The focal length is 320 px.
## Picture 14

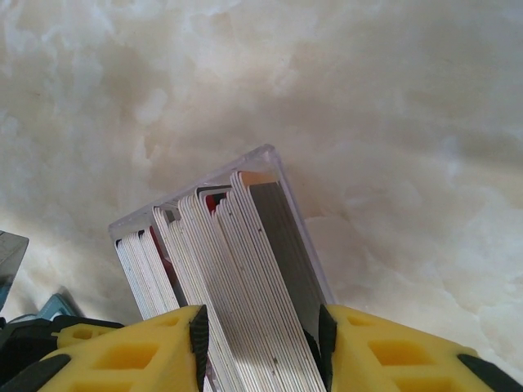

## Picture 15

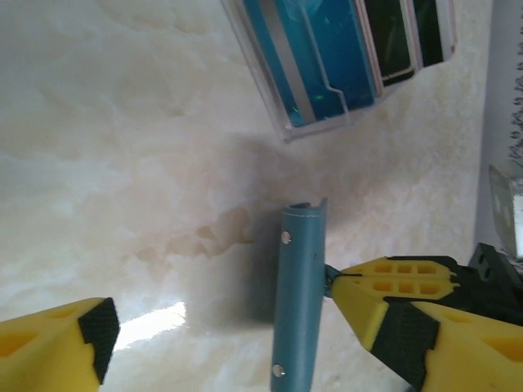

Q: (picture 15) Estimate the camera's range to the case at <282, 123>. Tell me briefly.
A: Looks like 22.4 centimetres.
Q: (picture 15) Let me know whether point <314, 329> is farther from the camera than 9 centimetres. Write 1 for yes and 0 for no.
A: 1
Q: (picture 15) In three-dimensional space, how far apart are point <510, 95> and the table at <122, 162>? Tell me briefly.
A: Straight line: 69.0 centimetres.
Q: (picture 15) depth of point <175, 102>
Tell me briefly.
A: About 16.9 centimetres from the camera.
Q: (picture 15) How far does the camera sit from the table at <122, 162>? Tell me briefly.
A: Approximately 15.4 centimetres.
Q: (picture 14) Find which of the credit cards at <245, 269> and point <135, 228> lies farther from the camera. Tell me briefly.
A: Farther: point <135, 228>
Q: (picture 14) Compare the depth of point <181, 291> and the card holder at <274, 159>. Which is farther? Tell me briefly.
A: It would be the card holder at <274, 159>.
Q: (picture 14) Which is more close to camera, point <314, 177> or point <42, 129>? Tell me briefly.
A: Point <314, 177> sits closer.
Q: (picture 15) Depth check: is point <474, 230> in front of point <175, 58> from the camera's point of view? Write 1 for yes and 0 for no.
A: 0
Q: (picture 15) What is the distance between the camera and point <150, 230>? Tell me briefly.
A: Roughly 16.7 centimetres from the viewpoint.
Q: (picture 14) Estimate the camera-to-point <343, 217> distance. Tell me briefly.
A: Roughly 15.7 centimetres.
